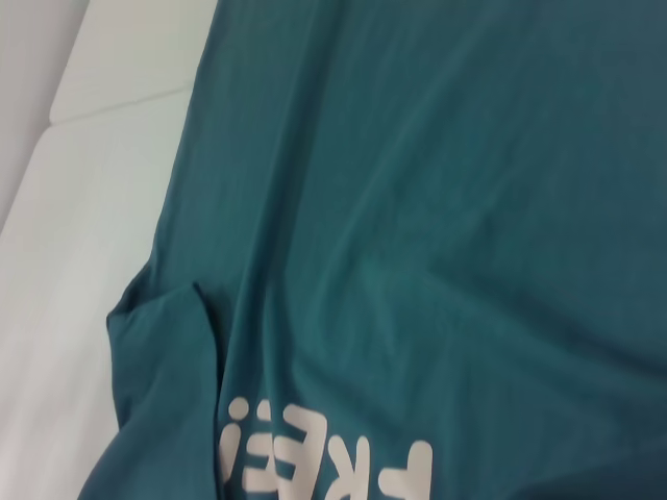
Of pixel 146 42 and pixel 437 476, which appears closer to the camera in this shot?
pixel 437 476

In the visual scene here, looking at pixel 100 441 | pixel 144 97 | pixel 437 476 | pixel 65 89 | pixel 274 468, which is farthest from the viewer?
pixel 65 89

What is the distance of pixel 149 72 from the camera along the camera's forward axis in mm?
675

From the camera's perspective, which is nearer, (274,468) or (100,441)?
(274,468)

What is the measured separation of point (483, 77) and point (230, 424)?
0.27 meters

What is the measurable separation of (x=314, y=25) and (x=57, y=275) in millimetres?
370

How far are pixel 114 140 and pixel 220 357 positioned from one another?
0.34 meters

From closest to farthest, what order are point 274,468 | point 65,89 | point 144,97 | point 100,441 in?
point 274,468, point 100,441, point 144,97, point 65,89

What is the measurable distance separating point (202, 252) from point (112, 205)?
7.12 inches

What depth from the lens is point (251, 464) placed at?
1.274ft

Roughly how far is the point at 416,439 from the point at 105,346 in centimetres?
32.6

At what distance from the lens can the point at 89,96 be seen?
757 mm

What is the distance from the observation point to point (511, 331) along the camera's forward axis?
308mm

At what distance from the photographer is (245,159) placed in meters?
0.51

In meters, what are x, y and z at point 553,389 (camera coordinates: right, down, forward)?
(0.096, 0.061, 0.286)

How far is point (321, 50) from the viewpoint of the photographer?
48.1 centimetres

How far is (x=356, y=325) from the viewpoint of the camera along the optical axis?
37.3 cm

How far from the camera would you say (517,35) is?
1.227 ft

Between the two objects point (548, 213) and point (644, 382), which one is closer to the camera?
point (644, 382)

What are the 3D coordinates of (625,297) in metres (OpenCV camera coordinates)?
(0.126, 0.020, 0.282)

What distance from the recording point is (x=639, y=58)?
0.32m

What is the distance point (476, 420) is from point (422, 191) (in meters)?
0.14

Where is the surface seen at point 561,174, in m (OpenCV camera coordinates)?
(0.113, -0.040, 0.325)
